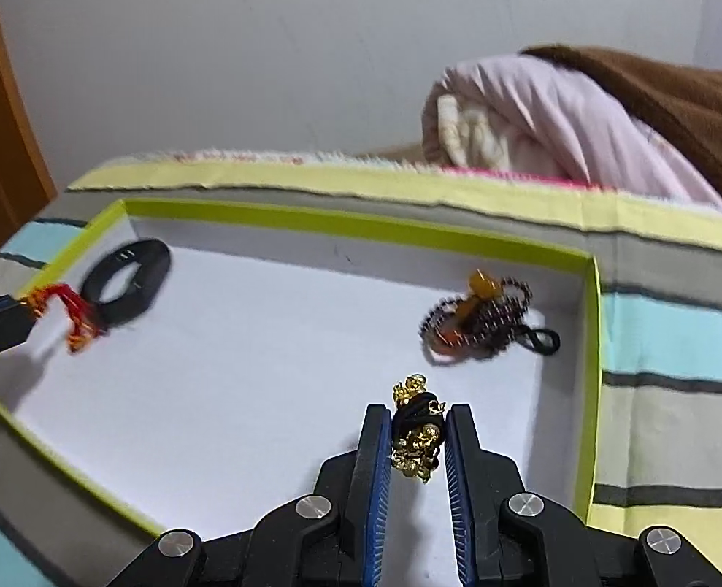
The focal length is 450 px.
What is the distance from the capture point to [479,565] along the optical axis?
0.06 m

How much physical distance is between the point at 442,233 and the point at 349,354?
0.07 metres

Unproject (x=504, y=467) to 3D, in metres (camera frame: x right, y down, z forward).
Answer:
(0.030, 0.038, 0.089)

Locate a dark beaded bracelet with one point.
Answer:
(479, 314)

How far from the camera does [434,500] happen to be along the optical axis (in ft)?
0.45

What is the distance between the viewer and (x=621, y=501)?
12.0cm

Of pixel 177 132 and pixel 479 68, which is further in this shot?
pixel 177 132

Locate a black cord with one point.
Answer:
(413, 423)

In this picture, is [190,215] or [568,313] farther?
[190,215]

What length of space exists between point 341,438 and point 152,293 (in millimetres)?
135

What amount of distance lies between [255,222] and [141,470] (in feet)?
0.44

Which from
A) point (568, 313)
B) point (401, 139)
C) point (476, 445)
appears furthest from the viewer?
point (401, 139)

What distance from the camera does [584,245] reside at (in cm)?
21.9

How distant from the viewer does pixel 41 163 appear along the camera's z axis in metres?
0.78

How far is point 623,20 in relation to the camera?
1039mm

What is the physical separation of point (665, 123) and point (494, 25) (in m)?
0.90

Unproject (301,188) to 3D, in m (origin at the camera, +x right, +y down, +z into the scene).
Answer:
(-0.040, -0.070, 0.294)

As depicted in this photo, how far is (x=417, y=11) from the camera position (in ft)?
3.30

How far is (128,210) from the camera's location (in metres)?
0.26
